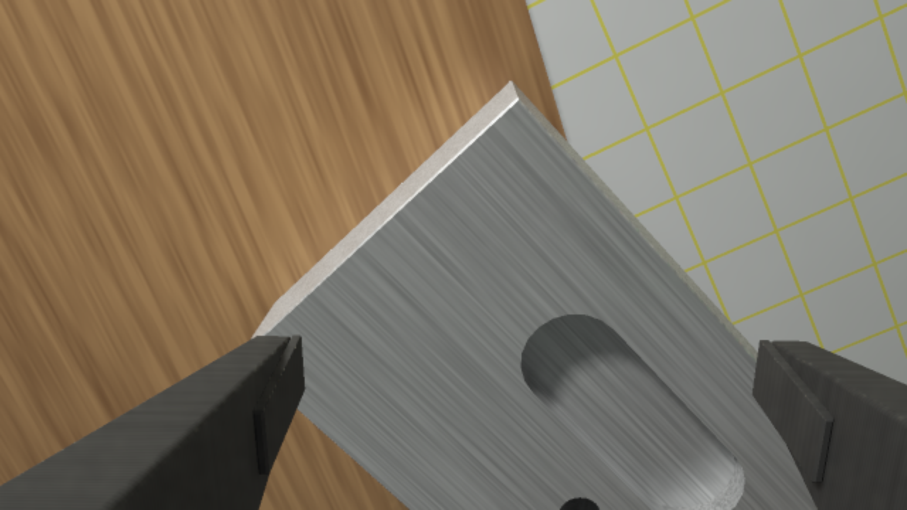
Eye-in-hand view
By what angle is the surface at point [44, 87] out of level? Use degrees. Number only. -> 0
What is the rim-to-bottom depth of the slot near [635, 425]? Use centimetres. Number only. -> 1
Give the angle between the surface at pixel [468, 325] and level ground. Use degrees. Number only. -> 0
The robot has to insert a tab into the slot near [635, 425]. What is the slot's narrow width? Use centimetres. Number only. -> 3
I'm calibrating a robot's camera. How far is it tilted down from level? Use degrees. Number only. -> 71
